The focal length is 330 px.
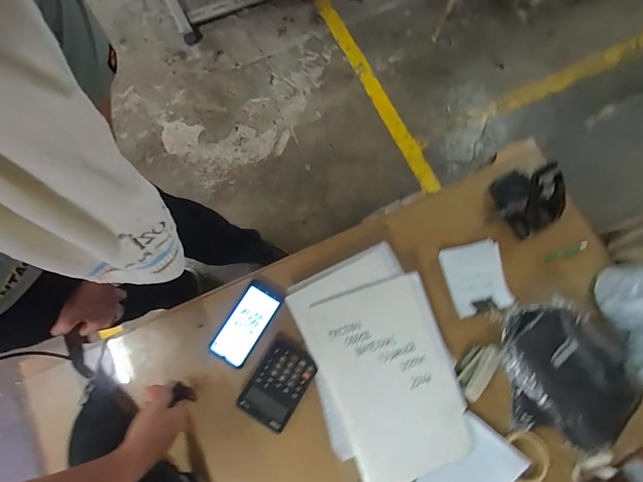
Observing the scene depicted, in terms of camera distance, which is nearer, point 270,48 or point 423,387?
point 423,387

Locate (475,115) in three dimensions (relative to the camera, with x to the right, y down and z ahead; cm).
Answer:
(71.8, -58.6, 154.5)

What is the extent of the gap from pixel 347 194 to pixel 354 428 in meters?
0.928

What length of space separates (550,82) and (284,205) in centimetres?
132.1

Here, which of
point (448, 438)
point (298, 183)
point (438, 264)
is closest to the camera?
point (448, 438)

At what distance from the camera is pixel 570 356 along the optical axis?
1.985 ft

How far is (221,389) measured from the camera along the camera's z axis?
633 mm

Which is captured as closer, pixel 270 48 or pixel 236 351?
pixel 236 351

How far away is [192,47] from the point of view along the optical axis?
157.4 centimetres

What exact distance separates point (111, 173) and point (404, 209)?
24.10 inches

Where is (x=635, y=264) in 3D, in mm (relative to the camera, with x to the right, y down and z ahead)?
(657, 49, 694)

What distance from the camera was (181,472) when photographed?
0.580 meters

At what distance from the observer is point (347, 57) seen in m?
1.582

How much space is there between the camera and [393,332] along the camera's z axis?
0.640 metres

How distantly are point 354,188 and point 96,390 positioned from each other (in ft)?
3.524

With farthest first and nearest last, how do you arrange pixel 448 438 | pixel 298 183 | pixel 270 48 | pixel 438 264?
pixel 270 48, pixel 298 183, pixel 438 264, pixel 448 438

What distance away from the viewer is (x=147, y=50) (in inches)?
60.17

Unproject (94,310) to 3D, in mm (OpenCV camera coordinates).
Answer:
(-382, 117, 558)

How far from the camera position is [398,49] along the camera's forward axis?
1620 mm

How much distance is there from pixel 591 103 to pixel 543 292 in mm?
1509

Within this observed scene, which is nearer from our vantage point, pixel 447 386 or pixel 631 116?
pixel 447 386

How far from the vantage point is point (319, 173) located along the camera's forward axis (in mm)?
1415

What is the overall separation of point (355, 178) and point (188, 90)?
867 millimetres
